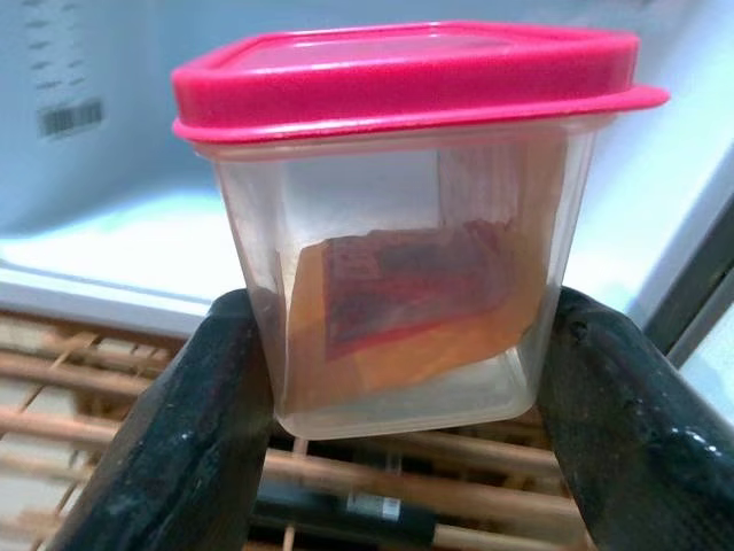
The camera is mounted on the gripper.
<question>Compute the depth of the spot at [305, 394] in camera coordinates. Use inches. No need to be exact.</question>
<answer>3</answer>
<question>In terms of depth, which comes first from the camera: the spot at [161, 287] or the spot at [204, 493]?</question>
<answer>spot at [204, 493]</answer>
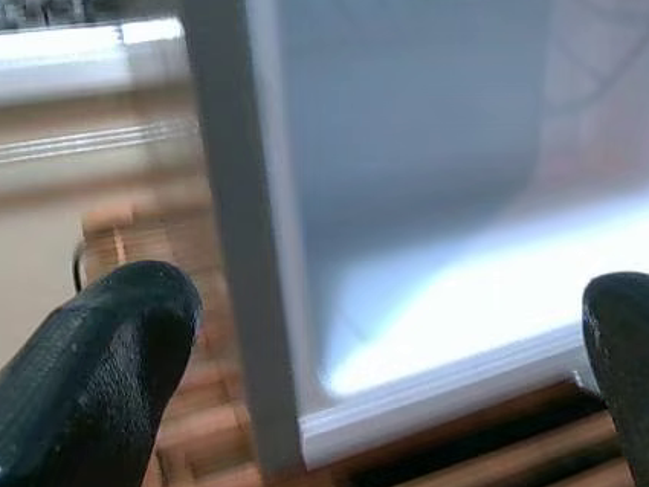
<question>Compute the depth of the spot at [229, 478] in camera coordinates. Use inches. No need to be exact.</question>
<answer>13</answer>
<question>In terms of depth, which comes first from the camera: the spot at [410, 325] or the spot at [93, 187]?</question>
<answer>spot at [410, 325]</answer>
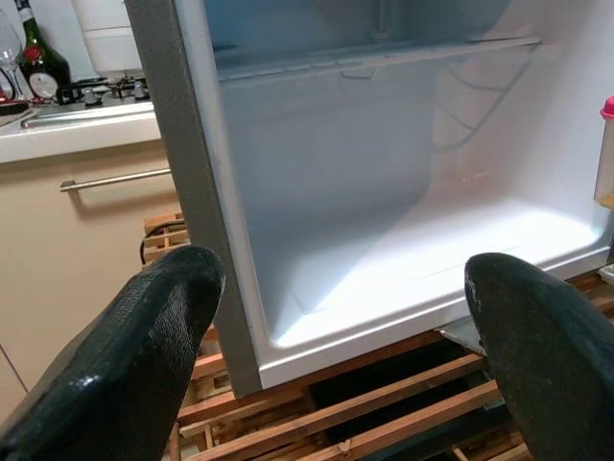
<question>Compute the depth of the spot at [518, 261] in camera coordinates. Use inches. No need to be exact.</question>
<answer>3</answer>
<question>In terms of depth, which comes first from the camera: the spot at [575, 103] or the spot at [60, 184]?</question>
<answer>spot at [575, 103]</answer>
